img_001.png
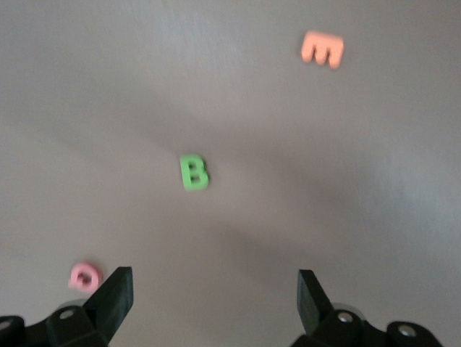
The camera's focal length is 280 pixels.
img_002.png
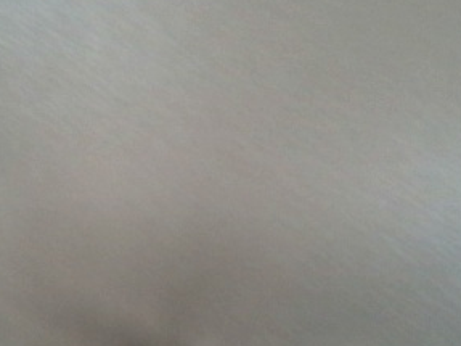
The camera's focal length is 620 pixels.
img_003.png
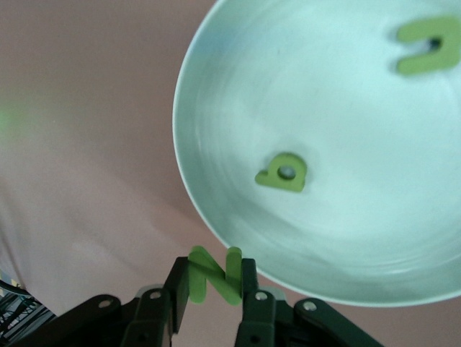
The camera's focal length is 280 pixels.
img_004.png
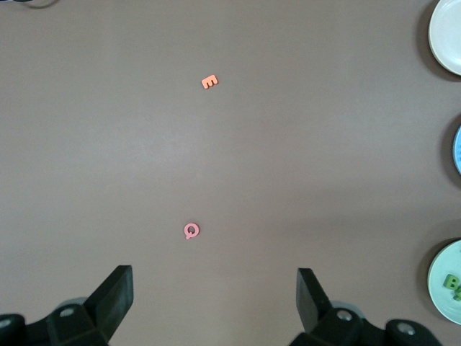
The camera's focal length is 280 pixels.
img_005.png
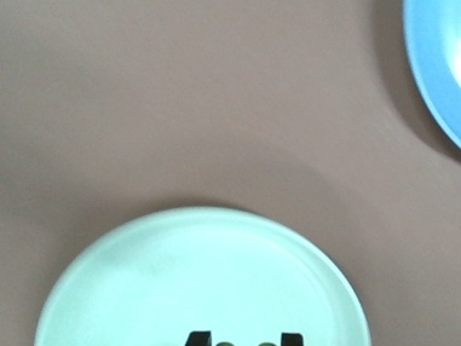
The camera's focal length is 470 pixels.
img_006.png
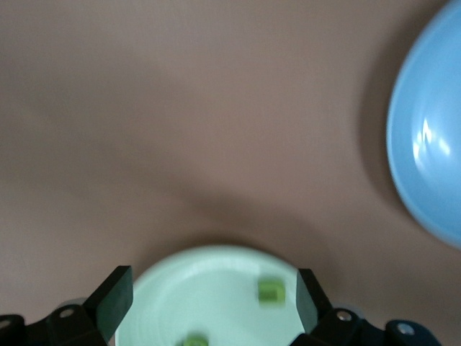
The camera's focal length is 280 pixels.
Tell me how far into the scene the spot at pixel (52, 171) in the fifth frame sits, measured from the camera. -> I'd say 27.4 cm.
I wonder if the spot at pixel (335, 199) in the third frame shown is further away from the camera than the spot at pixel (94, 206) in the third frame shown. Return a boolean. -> false
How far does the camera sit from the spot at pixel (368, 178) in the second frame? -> I'd say 15.2 cm.
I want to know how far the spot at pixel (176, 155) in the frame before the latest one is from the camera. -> That's 27.1 cm.
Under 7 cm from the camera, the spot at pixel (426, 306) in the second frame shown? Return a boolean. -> false
